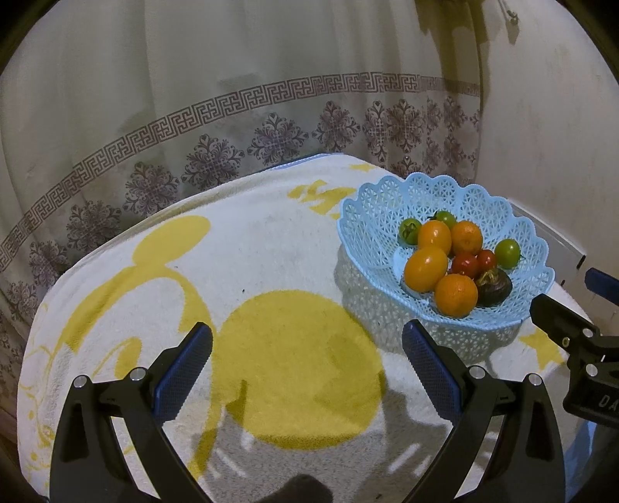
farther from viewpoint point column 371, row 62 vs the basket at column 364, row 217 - point column 371, row 62
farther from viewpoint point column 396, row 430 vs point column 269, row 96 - point column 269, row 96
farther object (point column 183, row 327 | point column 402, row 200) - point column 402, row 200
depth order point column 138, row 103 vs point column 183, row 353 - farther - point column 138, row 103
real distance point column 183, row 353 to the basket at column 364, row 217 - 0.208 metres
